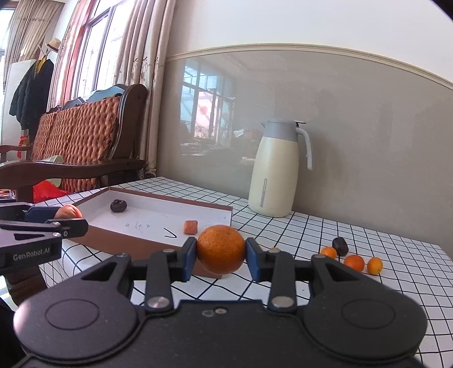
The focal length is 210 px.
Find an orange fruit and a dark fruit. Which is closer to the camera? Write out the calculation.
Orange fruit: at (220, 245), depth ≈ 12.9 cm
Dark fruit: at (339, 243), depth ≈ 38.8 cm
Depths: 12.9 < 38.8
Closer to the camera: orange fruit
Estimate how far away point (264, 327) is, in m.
0.047
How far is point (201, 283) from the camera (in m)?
0.287
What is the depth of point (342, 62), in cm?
50.5
